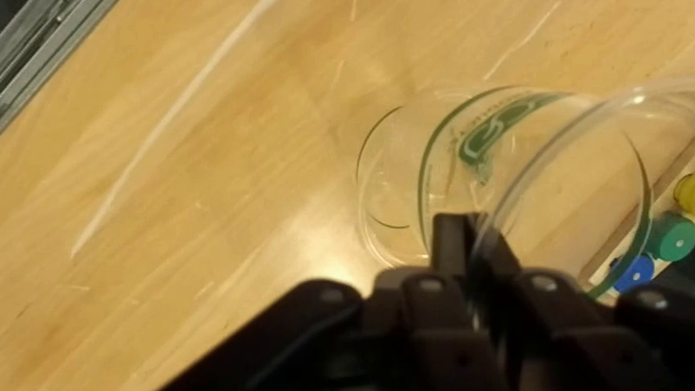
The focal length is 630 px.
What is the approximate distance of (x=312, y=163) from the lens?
407 mm

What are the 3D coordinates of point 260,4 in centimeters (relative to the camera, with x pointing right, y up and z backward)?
(-4.8, 10.7, -36.4)

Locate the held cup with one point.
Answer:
(585, 142)

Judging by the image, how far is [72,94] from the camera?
0.356 metres

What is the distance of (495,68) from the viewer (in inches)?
16.28

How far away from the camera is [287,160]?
1.320 ft

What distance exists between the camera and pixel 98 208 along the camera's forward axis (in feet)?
1.257

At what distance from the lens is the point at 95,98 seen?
0.360 meters

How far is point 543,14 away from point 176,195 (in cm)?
25.7

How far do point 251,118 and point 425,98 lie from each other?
0.363 ft

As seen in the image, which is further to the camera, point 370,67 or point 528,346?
point 370,67

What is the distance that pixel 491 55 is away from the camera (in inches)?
16.14

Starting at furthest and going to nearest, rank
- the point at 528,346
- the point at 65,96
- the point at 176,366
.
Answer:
1. the point at 176,366
2. the point at 65,96
3. the point at 528,346

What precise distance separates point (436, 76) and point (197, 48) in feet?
0.481

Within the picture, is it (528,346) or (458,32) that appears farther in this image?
(458,32)

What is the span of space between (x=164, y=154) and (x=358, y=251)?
0.473ft

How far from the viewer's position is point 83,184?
0.375 metres

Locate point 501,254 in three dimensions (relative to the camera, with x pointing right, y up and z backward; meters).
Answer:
(0.035, -0.014, -0.144)
